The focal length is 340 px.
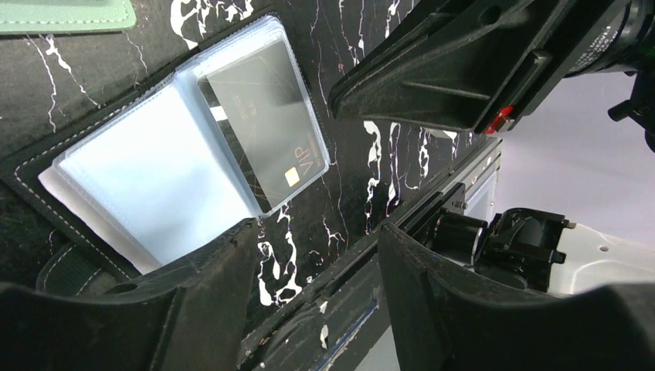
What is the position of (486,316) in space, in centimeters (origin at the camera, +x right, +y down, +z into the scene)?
(2.6, 2.0, 5.2)

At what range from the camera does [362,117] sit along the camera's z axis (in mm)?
181

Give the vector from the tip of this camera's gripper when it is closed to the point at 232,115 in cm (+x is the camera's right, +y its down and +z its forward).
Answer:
(-4.3, -5.5, 2.0)

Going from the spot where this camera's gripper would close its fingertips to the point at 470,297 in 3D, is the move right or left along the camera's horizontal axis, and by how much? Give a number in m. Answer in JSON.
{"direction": "right", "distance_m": 0.032}

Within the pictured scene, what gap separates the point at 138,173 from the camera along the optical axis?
14.5 centimetres

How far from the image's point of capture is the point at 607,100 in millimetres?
506

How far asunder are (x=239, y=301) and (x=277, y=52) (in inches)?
5.05

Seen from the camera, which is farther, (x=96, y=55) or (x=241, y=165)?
(x=241, y=165)

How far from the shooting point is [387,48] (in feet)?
0.530

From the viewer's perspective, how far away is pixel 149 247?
15.4cm

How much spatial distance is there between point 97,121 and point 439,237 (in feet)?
1.316

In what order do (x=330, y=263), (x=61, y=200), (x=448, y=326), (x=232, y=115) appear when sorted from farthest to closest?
1. (x=330, y=263)
2. (x=232, y=115)
3. (x=61, y=200)
4. (x=448, y=326)

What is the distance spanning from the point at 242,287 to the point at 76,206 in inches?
2.90

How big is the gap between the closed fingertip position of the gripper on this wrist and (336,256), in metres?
0.160

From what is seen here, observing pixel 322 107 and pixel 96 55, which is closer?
pixel 96 55

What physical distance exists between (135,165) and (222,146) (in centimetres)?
4.2

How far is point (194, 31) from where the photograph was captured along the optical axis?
167 mm

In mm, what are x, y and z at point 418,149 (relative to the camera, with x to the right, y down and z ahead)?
(112, -45, 386)

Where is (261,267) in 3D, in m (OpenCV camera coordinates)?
(-0.042, 0.055, 0.235)

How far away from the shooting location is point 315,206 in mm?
266

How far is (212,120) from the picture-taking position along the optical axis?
6.44 inches

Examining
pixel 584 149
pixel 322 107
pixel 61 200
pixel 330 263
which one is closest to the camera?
pixel 61 200

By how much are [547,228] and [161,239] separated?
39.6 cm

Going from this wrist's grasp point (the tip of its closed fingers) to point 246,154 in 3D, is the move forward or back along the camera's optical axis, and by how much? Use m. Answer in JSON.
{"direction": "forward", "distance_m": 0.032}

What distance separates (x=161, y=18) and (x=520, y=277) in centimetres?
39.8

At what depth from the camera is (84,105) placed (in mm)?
139

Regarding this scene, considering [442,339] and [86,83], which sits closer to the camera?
[442,339]
